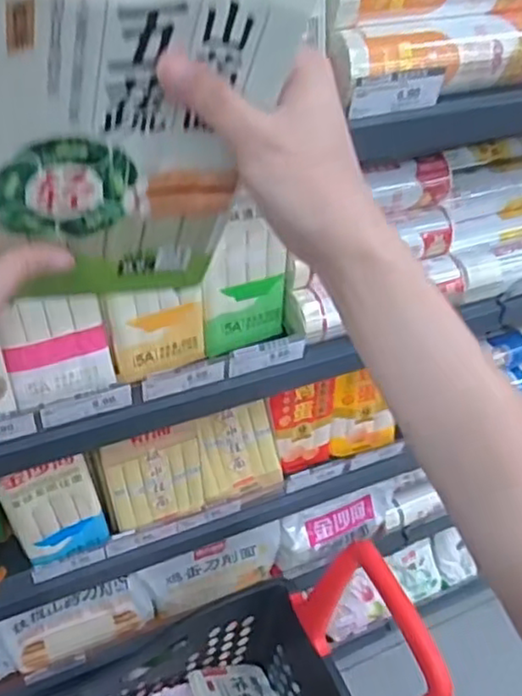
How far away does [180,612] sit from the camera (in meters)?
1.180

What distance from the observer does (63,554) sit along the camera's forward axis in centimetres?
92.6

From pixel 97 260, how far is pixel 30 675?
37.78 inches

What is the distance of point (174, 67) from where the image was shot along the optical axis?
0.946ft

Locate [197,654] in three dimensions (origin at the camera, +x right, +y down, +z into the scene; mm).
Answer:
(-113, 539, 1163)

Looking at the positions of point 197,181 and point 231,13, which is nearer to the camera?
point 231,13

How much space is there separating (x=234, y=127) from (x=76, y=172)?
0.263 ft

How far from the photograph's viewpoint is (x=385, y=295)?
35.1 centimetres

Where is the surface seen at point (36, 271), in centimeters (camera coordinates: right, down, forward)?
(-12.1, -4.1, 36.7)

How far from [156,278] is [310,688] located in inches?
33.32

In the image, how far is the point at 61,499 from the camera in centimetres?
86.3

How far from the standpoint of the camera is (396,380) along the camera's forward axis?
1.210ft

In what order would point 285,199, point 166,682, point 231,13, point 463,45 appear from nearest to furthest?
point 231,13
point 285,199
point 463,45
point 166,682

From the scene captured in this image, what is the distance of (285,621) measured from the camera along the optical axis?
1.082m

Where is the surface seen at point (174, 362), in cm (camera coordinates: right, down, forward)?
(-10.4, 1.9, 82.2)

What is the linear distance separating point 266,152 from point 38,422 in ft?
1.681

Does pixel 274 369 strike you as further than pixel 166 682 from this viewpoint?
No

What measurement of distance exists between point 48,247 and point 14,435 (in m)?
0.418

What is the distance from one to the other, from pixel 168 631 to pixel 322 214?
1.009m

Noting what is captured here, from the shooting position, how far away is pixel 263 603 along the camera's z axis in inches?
43.98

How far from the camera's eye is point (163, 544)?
40.04 inches

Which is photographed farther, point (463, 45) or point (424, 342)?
point (463, 45)

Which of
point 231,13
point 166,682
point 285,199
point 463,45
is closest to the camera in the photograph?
point 231,13
